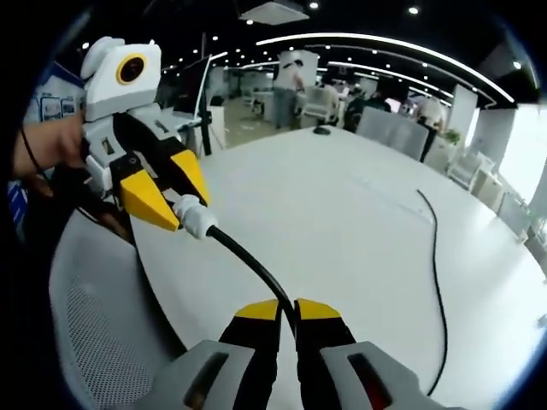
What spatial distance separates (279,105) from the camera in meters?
3.180

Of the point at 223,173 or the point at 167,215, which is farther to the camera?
the point at 223,173

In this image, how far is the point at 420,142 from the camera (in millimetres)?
779

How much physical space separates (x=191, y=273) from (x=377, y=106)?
8.738 feet

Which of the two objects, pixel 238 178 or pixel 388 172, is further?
pixel 388 172

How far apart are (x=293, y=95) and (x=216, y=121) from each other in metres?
2.084

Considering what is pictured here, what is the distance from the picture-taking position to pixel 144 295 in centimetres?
22.0

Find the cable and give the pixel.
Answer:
[249, 260]

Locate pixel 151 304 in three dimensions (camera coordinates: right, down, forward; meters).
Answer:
(-0.220, 0.156, 0.217)

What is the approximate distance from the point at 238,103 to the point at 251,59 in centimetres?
167.2

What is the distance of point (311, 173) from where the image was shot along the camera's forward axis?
1.790 ft

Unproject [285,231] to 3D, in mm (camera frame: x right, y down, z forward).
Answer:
(8, 38, 354)

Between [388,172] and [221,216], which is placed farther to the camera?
[388,172]

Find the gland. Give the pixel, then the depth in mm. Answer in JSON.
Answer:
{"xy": [195, 218], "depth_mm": 102}

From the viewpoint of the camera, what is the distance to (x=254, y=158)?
0.616 m

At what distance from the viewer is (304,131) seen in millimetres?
950

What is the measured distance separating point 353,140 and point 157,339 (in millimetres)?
1113

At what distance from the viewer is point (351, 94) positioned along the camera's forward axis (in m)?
2.977

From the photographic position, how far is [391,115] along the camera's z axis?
849 millimetres
